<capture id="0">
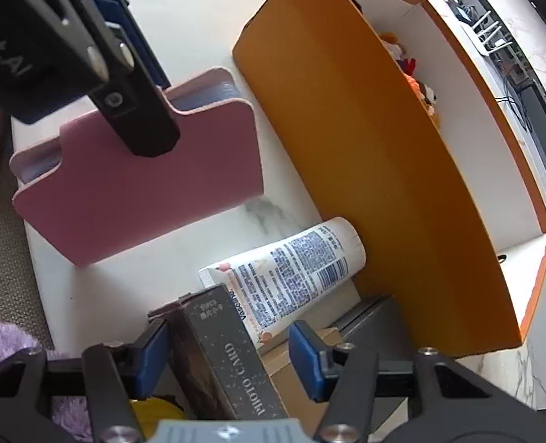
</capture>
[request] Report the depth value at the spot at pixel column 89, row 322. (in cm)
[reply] 15.5 centimetres
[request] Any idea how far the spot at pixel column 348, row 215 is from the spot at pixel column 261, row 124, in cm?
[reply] 8.9 centimetres
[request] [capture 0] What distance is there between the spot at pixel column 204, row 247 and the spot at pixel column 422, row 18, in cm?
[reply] 35.2 centimetres
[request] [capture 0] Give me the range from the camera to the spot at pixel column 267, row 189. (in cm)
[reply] 24.3 centimetres
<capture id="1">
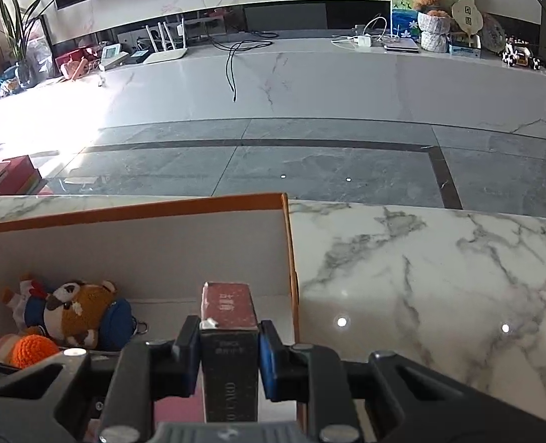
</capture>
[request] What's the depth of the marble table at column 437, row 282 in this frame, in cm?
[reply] 33.0 centimetres
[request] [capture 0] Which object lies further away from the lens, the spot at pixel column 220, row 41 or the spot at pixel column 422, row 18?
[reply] The spot at pixel column 422, row 18
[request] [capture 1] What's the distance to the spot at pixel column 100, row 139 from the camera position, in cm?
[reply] 167.5 centimetres
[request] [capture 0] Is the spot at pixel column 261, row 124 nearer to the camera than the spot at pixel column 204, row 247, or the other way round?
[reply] The spot at pixel column 204, row 247
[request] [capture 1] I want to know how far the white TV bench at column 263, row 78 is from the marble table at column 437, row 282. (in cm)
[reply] 133.7 centimetres
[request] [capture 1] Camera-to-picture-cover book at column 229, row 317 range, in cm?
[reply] 12.9 centimetres
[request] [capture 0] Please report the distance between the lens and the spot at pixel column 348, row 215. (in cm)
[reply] 24.8 centimetres
